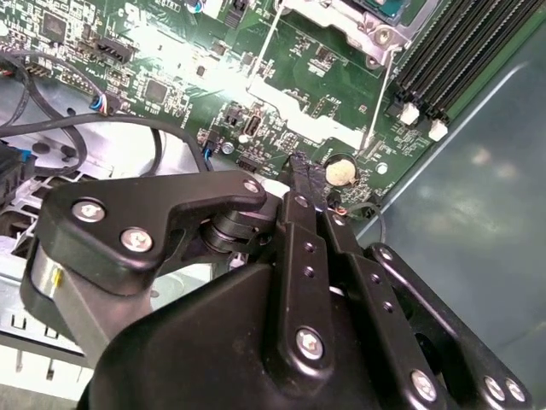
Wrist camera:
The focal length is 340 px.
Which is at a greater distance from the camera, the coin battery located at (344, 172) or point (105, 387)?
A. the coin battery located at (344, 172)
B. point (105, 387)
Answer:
A.
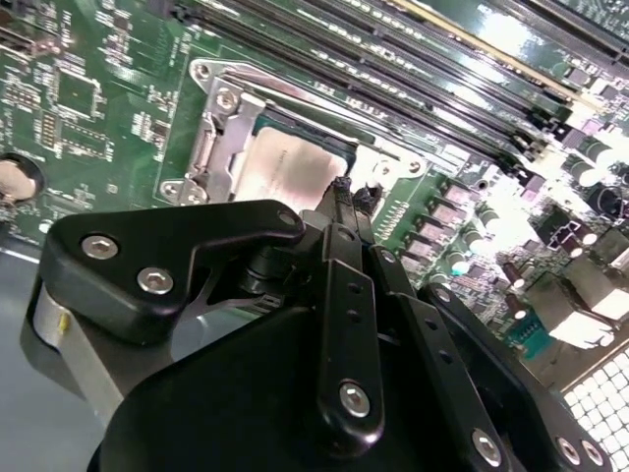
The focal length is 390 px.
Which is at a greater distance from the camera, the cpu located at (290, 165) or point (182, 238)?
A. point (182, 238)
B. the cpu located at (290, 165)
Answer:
B.
